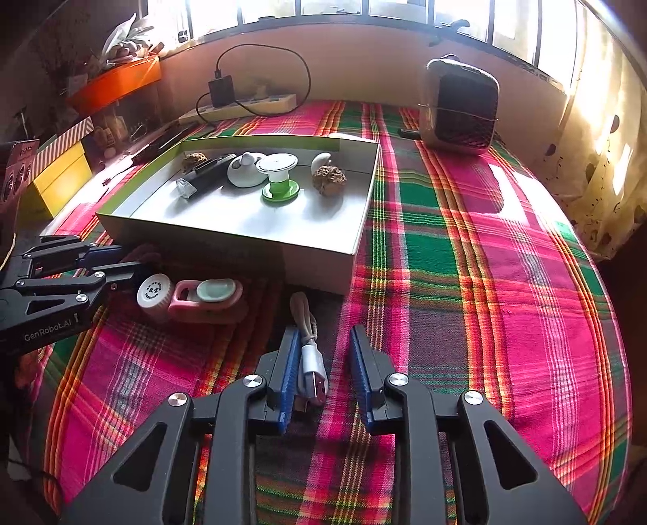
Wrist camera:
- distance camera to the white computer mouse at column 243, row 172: 21.4cm
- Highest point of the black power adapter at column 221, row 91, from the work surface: 9.1cm
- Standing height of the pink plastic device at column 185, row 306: 2.0cm
